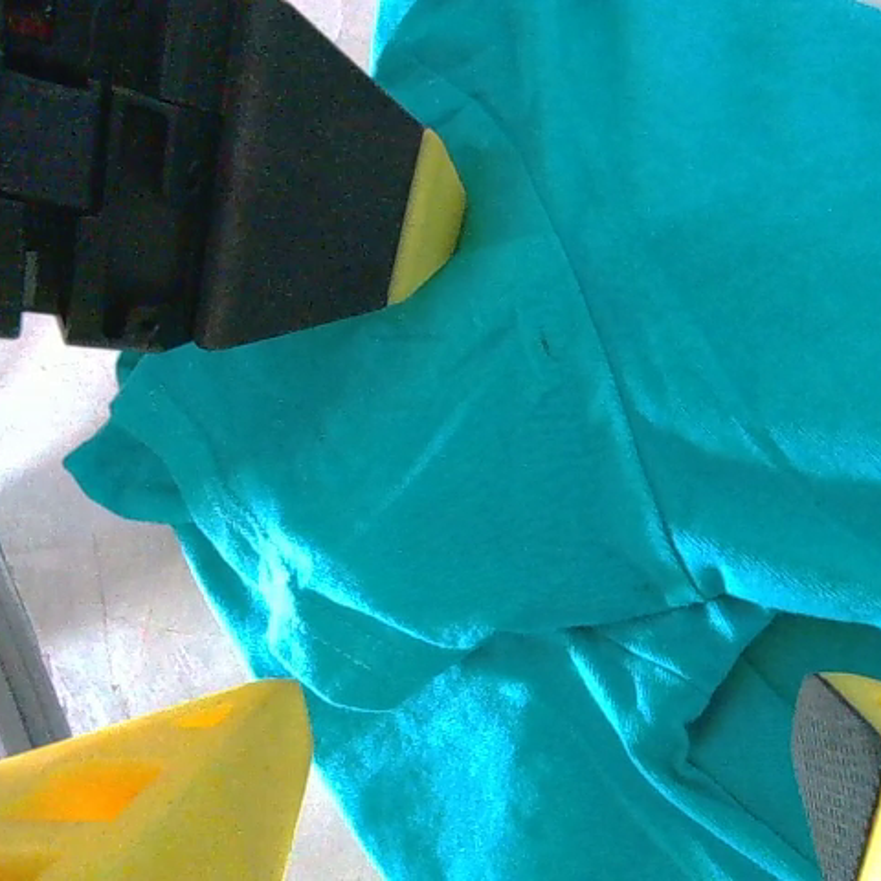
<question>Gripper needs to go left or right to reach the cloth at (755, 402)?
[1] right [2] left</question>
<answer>[1]</answer>
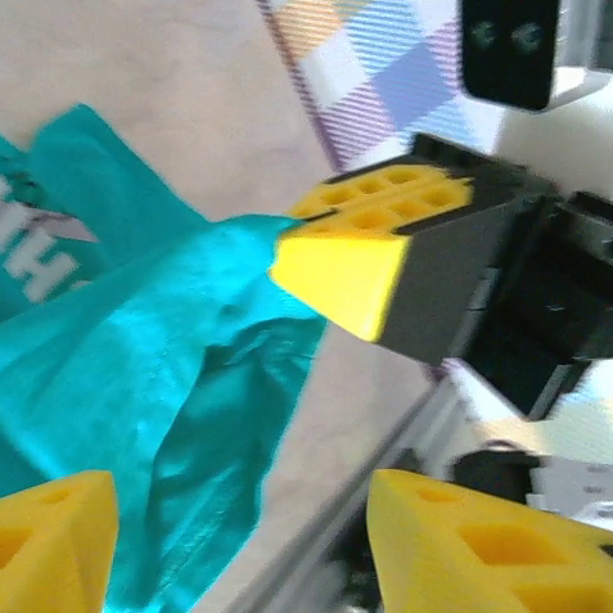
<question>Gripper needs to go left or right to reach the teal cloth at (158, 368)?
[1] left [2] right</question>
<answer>[1]</answer>
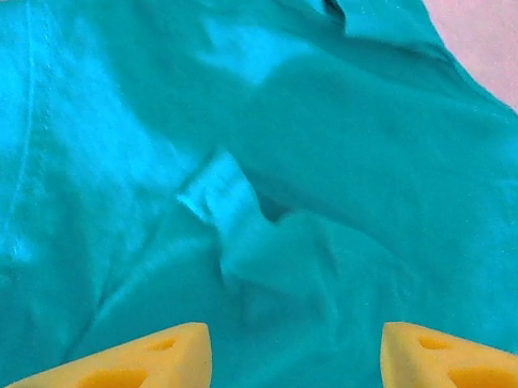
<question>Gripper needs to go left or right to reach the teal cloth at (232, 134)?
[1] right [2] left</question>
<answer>[2]</answer>
